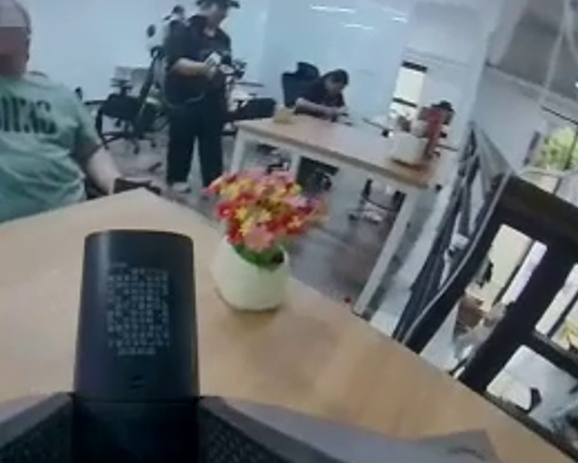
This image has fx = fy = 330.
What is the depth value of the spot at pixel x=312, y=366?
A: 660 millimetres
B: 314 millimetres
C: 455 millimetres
C
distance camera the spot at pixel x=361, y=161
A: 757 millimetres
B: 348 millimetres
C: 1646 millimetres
C
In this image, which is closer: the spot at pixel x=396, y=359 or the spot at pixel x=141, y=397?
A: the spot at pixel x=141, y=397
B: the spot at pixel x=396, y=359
A
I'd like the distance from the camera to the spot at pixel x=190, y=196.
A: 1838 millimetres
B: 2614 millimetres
B
